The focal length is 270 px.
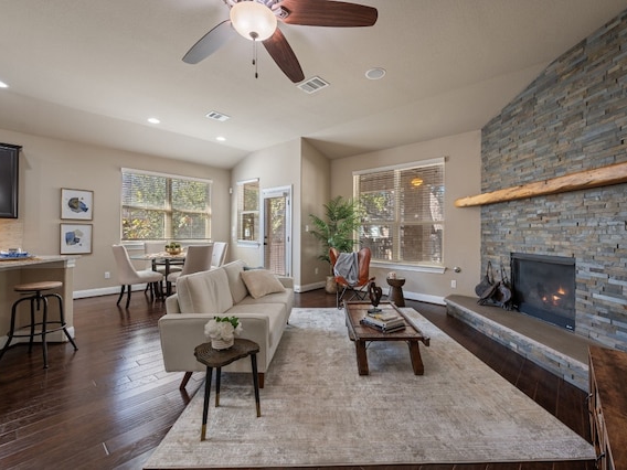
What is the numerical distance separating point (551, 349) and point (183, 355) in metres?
3.08

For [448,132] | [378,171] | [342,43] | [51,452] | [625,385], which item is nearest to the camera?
[625,385]

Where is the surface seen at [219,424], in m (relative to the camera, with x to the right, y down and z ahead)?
(-0.59, 1.20, 1.76)

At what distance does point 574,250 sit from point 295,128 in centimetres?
430

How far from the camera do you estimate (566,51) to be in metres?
2.70

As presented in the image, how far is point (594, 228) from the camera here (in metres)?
2.42

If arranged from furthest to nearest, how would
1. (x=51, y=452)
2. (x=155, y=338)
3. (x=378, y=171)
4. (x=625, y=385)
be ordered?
(x=378, y=171) → (x=155, y=338) → (x=51, y=452) → (x=625, y=385)

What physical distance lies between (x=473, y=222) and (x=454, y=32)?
283cm

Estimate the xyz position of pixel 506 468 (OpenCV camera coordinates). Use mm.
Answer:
(1011, 1222, 1382)

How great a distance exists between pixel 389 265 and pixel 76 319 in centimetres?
497

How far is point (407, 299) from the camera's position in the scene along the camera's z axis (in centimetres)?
498

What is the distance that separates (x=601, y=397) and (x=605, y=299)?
179 cm

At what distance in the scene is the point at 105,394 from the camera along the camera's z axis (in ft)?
7.05

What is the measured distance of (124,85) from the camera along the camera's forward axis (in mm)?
3579

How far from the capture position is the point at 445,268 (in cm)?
457

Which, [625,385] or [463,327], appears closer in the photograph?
[625,385]

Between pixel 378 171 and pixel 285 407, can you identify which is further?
pixel 378 171

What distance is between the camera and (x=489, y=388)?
2078 mm

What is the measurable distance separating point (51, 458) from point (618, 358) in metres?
3.17

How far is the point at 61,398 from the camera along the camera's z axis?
2.09 meters

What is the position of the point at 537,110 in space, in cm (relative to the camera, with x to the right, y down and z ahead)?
(268, -149, 314)

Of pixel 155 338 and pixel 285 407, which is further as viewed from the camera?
pixel 155 338

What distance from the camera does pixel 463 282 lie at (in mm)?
4396
